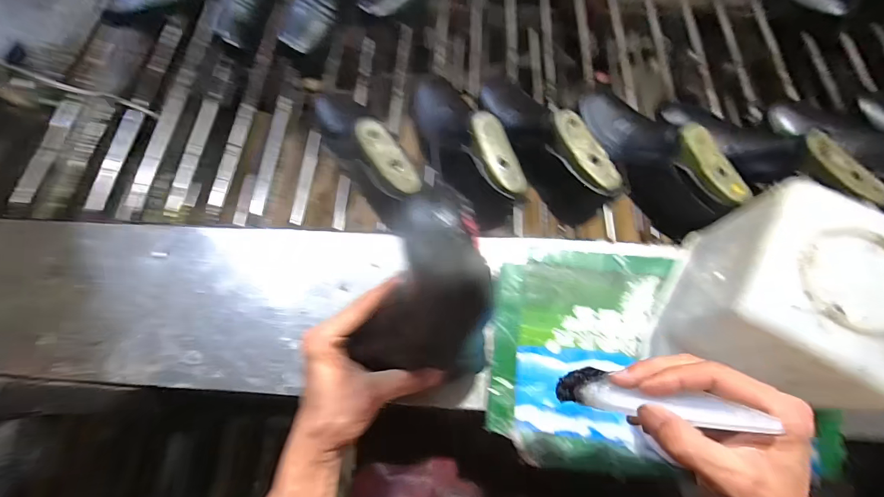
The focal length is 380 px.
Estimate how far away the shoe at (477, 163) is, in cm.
55.7
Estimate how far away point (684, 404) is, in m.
0.271
